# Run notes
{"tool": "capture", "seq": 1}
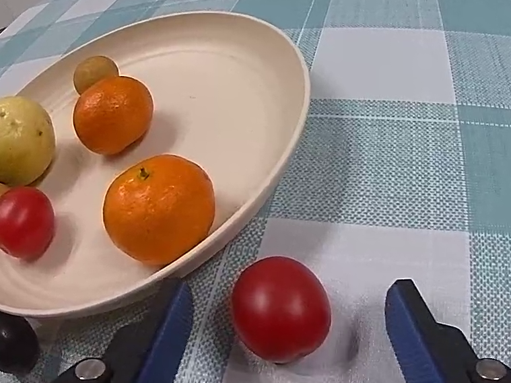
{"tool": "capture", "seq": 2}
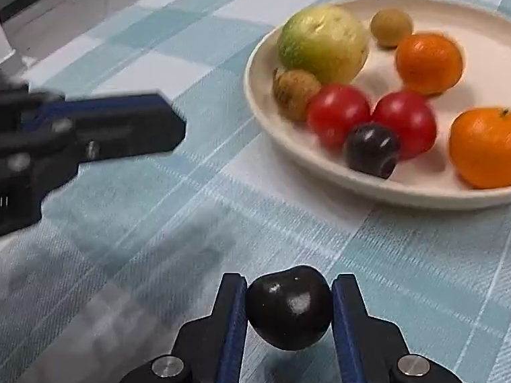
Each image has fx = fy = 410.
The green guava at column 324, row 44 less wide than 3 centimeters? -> No
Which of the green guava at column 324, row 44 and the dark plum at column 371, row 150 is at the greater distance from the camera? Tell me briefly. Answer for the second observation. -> the green guava
